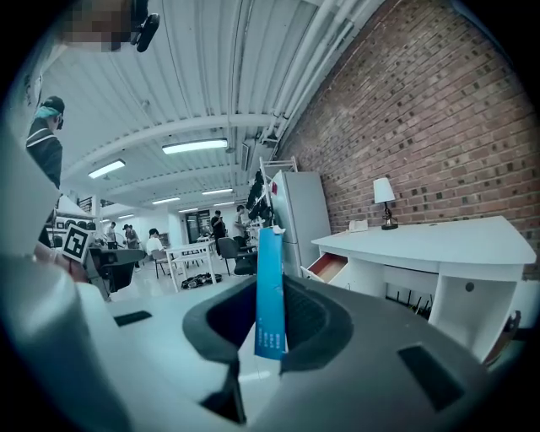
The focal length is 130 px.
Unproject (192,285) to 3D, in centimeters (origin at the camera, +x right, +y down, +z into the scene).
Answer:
(-134.3, 127.8, 187.9)

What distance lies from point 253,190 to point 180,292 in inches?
91.41

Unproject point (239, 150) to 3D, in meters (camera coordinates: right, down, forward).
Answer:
(-0.755, -1.615, 3.021)

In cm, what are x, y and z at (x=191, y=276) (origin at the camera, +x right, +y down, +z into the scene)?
(-175.5, 143.9, 247.9)

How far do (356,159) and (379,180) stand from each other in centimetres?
40.4

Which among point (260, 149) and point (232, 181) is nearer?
point (260, 149)

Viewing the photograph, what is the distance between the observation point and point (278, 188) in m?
1.53

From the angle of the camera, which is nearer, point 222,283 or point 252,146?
point 222,283

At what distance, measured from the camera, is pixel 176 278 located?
2.33m

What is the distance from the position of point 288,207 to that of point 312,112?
1.41m

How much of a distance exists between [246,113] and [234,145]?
0.99 m

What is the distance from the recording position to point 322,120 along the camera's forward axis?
4.311 feet

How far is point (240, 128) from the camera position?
7.396 ft

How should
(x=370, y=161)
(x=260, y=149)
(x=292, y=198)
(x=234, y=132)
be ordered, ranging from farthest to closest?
1. (x=260, y=149)
2. (x=234, y=132)
3. (x=292, y=198)
4. (x=370, y=161)

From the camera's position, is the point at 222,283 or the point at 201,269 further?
the point at 201,269

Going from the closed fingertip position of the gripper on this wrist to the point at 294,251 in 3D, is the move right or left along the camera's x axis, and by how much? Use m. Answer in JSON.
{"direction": "right", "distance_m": 0.291}

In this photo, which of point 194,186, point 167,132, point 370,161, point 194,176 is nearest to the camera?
point 370,161

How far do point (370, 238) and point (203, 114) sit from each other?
8.868ft

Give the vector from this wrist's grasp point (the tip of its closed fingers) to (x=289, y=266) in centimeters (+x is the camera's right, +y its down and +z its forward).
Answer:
(27.4, 61.3, 141.7)

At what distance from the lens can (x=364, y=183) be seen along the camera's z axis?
1.01 metres

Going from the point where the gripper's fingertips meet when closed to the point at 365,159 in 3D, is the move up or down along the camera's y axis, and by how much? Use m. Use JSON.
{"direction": "up", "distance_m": 0.550}

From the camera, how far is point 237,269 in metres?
1.40

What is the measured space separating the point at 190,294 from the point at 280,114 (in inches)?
124.75

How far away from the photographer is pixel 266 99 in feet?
5.48

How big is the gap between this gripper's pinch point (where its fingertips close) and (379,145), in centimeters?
129.5

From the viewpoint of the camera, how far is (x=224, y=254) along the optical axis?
7.423ft

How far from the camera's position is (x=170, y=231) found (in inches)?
138.73
